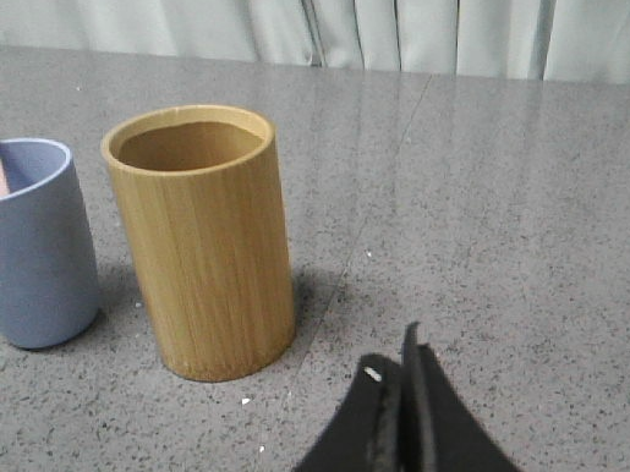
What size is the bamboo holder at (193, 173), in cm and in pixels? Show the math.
Physical size ≈ 15.1 cm
Edge pixels: (178, 108), (254, 371)
Size in pixels = √((254 - 178)² + (371 - 108)²) = 274 px
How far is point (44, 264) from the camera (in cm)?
32.9
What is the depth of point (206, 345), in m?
0.321
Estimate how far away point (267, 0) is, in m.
0.776
